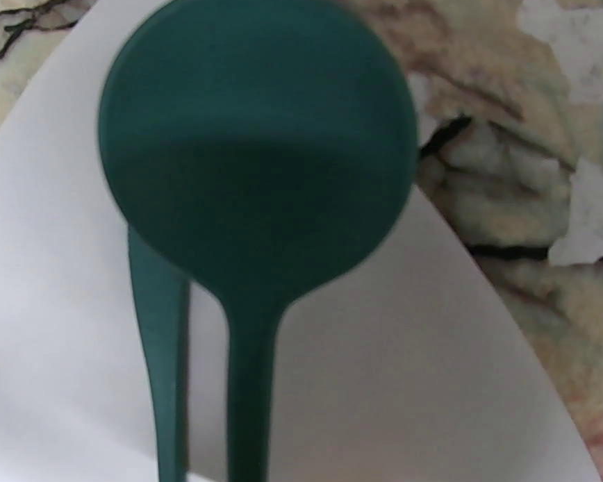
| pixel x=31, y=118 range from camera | 3.8in |
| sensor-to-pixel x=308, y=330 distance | 3.6in |
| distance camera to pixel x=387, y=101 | 2.3in |
